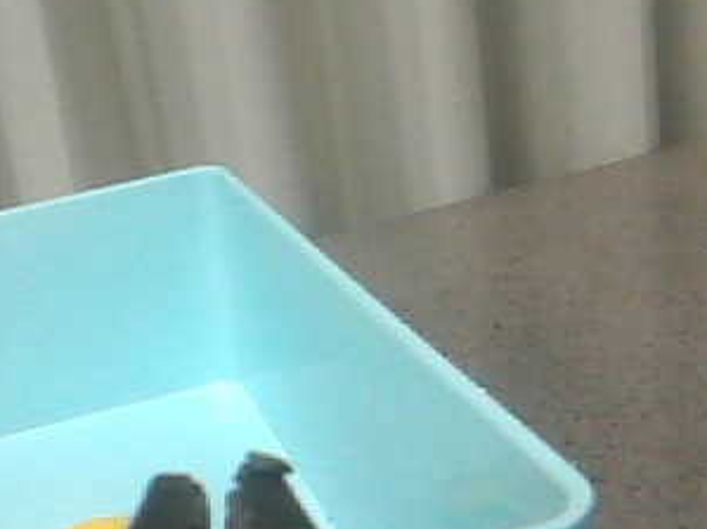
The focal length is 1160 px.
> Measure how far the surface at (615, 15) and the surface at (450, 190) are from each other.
14.7 cm.
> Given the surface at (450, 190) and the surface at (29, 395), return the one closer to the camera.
The surface at (29, 395).
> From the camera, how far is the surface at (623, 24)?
74.9 cm.
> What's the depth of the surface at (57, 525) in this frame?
40.8 cm.
